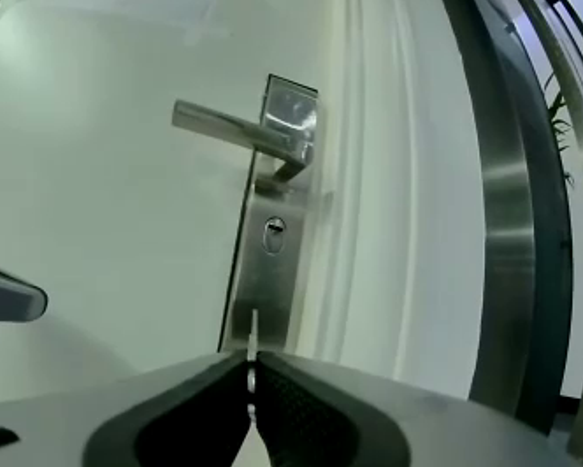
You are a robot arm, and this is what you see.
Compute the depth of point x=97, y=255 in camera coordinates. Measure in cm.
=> About 21.7cm.
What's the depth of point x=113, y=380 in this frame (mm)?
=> About 206mm.
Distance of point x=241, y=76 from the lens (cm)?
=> About 29.8cm.
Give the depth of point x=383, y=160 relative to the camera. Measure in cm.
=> About 30.3cm.
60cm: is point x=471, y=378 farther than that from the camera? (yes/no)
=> No.
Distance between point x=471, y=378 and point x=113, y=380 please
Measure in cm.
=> About 47.9cm.
